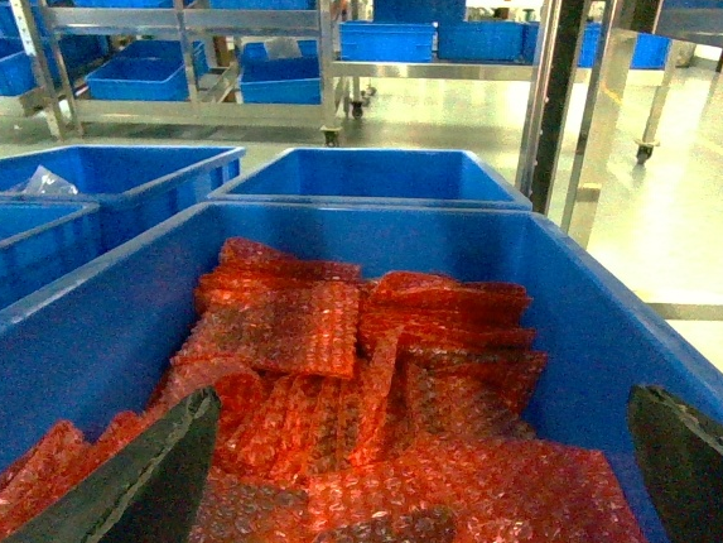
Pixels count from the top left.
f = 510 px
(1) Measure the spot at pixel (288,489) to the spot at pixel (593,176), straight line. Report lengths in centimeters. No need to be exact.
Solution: Around 70 cm
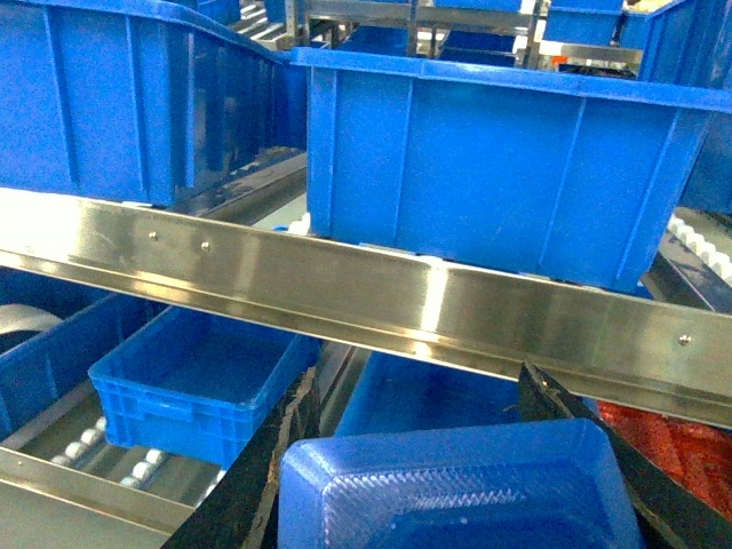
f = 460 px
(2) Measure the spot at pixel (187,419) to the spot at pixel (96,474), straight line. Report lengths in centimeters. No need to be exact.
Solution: Around 20 cm
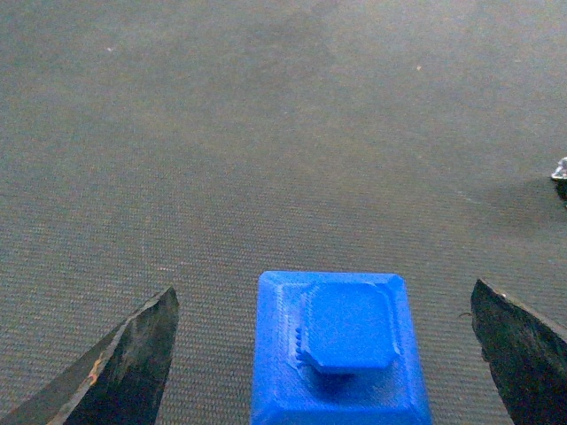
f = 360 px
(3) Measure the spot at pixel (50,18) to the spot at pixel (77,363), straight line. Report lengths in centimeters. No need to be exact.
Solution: Around 45 cm
